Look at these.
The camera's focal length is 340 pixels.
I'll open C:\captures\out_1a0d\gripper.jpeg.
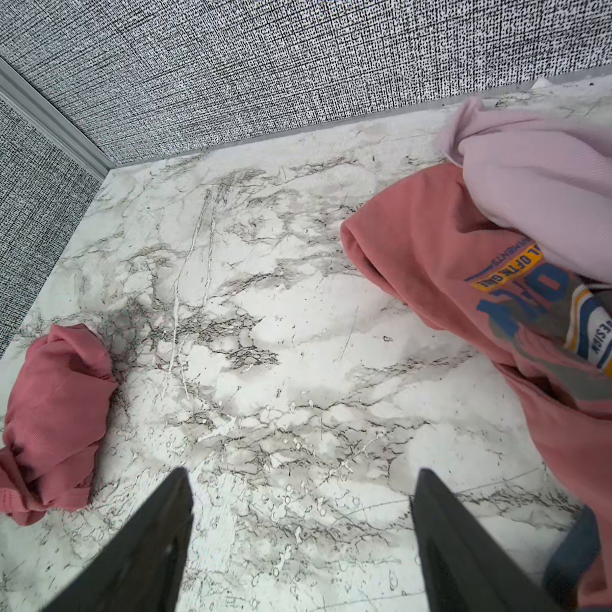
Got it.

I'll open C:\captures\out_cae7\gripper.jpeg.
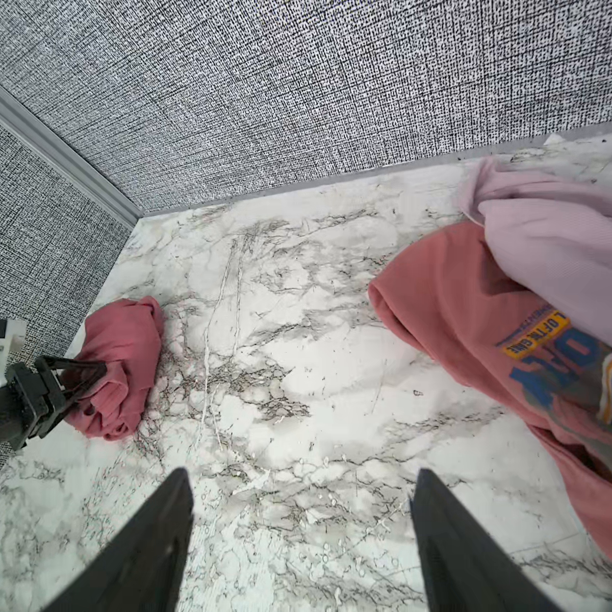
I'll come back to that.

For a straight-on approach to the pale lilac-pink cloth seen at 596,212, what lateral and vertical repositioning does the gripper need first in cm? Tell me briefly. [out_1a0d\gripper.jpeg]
Approximately 14.0cm right and 4.7cm up.

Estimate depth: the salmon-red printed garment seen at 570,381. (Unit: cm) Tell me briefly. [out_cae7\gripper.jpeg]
About 21.2cm from the camera.

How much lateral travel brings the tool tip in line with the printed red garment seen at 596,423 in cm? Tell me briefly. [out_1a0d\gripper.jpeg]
Approximately 13.4cm right.

